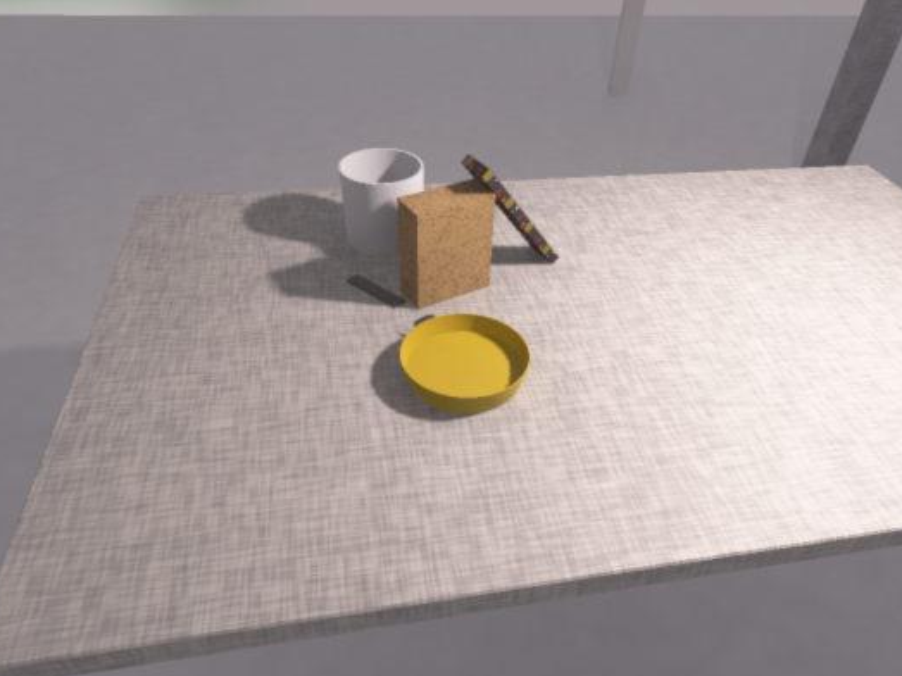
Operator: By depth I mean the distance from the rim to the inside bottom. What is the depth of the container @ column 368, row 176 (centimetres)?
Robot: 9.6 cm
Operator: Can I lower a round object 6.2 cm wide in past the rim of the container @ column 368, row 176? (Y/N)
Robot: Y
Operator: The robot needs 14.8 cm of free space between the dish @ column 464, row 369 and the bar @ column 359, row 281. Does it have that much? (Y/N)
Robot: N
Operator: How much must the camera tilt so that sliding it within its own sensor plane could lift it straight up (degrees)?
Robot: 39°
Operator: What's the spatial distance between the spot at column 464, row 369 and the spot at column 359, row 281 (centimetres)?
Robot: 20.4 cm
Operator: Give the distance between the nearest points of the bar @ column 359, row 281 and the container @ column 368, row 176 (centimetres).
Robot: 5.2 cm
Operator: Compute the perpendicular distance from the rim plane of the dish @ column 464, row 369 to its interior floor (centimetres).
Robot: 2.1 cm
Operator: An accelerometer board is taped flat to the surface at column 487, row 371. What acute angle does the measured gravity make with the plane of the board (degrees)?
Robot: 90°
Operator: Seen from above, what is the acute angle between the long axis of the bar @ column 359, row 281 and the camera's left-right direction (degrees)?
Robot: 40°
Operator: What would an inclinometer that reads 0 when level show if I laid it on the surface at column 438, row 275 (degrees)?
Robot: 90°
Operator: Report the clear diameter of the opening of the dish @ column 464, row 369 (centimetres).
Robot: 13.0 cm
